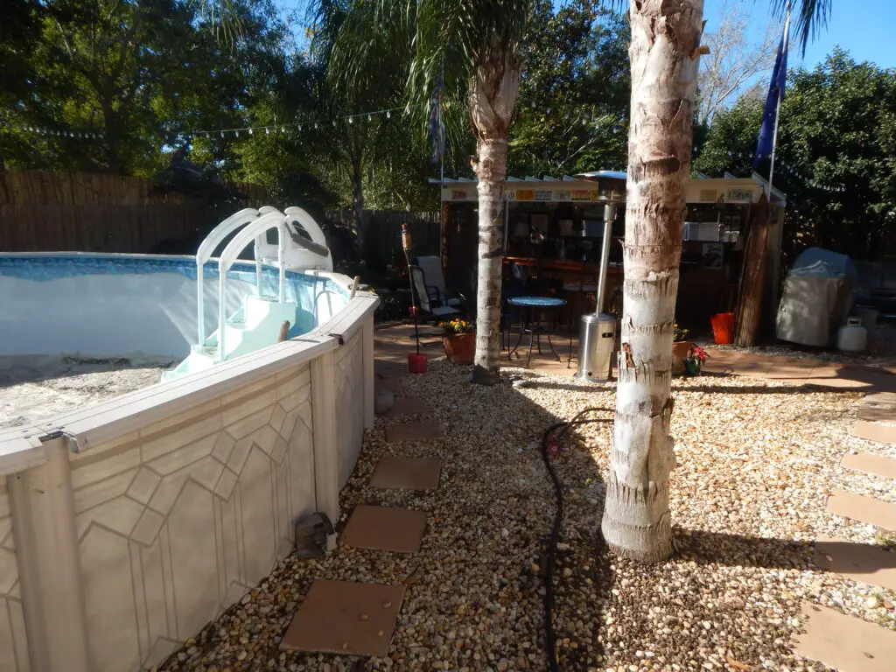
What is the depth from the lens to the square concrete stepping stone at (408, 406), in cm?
503.9
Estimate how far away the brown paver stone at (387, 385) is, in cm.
564.1
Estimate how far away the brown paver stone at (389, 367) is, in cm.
636.7
